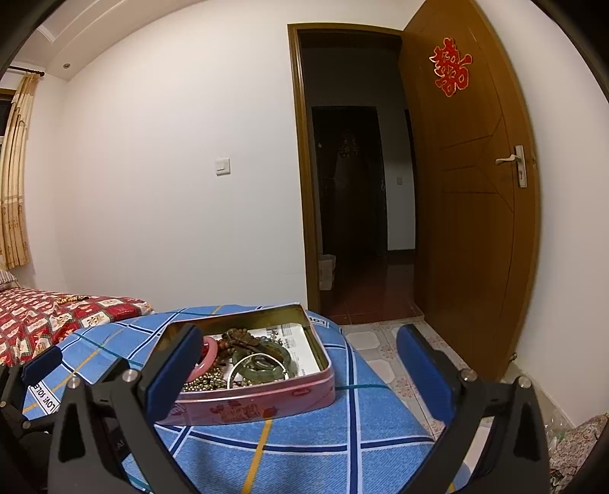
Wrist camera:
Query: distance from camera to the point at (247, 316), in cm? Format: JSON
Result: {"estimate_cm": 31.3}
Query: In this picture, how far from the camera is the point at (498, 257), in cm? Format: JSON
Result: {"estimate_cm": 69.8}
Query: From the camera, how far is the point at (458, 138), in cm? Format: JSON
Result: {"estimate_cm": 82.7}
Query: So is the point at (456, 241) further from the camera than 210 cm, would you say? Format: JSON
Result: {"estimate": false}
